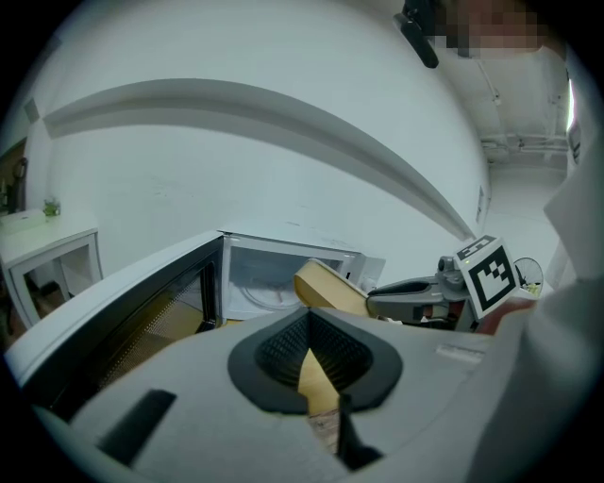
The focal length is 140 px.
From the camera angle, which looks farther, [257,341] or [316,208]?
[316,208]

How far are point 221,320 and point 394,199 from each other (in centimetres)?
111.6

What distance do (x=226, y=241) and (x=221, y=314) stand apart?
0.616 ft

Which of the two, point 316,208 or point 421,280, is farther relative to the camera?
point 316,208

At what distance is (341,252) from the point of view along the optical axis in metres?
0.357

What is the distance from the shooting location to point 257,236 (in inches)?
11.46

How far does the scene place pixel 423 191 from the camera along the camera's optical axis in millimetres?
917

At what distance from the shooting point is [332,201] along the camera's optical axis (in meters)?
0.742

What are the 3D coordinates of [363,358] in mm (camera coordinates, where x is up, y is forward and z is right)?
(-59, 56, 29)

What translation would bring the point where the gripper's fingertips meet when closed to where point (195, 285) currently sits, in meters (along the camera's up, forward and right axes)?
(-0.023, 0.088, -0.191)

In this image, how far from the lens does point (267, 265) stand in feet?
1.914

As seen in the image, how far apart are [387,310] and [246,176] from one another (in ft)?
2.268

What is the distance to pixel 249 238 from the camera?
28.8cm

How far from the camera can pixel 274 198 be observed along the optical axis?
0.655 m

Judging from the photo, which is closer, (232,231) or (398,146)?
(232,231)

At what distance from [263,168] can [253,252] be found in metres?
0.389

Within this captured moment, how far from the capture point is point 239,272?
0.496 m

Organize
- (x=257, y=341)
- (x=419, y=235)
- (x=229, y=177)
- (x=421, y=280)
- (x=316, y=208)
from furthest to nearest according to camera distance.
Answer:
(x=419, y=235) > (x=316, y=208) > (x=229, y=177) > (x=421, y=280) > (x=257, y=341)

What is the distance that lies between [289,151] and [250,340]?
0.739 meters

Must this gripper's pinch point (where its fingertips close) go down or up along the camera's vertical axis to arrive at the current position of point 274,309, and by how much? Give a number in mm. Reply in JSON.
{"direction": "down", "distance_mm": 143}

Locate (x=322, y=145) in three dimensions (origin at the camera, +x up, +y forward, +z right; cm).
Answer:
(48.9, 65.6, 8.9)

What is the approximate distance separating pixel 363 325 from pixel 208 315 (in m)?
0.316

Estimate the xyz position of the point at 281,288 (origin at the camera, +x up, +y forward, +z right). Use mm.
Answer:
(-170, 481, -82)

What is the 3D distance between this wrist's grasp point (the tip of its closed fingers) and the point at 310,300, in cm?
13.6

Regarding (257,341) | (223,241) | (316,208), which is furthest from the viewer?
(316,208)

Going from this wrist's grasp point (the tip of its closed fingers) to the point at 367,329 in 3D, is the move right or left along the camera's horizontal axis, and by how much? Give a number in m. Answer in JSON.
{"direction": "right", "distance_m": 0.028}

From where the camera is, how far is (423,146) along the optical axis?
0.663 meters
